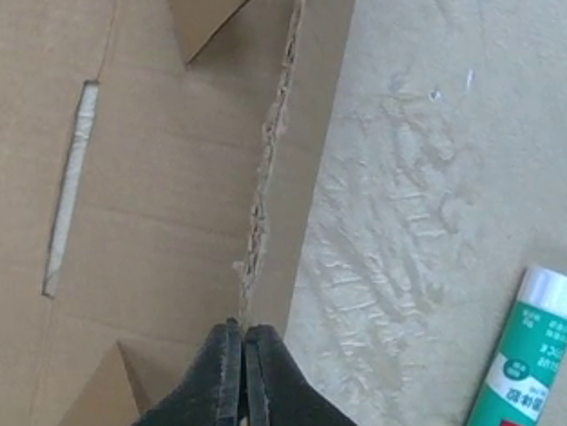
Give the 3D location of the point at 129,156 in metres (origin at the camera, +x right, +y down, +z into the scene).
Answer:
(-0.042, -0.015, 0.211)

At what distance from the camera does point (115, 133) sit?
0.688 ft

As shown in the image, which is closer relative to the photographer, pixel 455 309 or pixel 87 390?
pixel 87 390

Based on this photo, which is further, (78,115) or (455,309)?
(455,309)

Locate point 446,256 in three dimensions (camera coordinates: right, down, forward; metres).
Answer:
(0.052, 0.014, 0.254)

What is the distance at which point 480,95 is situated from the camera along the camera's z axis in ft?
0.822

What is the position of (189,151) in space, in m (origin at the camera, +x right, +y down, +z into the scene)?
(-0.026, -0.017, 0.213)

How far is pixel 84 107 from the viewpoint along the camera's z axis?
0.208m

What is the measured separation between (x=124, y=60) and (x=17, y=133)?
0.034 m

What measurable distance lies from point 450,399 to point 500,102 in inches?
3.84

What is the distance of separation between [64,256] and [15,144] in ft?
0.107

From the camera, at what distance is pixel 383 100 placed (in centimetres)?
24.0

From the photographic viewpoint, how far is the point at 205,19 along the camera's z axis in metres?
0.185

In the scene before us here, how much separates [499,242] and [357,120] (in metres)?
0.064

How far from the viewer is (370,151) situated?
0.790ft

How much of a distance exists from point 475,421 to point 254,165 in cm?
11.2

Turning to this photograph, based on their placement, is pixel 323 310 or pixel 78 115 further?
pixel 323 310

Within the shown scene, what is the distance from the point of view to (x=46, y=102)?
0.205 m

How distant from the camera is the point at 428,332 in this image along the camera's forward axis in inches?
10.05

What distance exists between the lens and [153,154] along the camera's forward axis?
0.695 ft
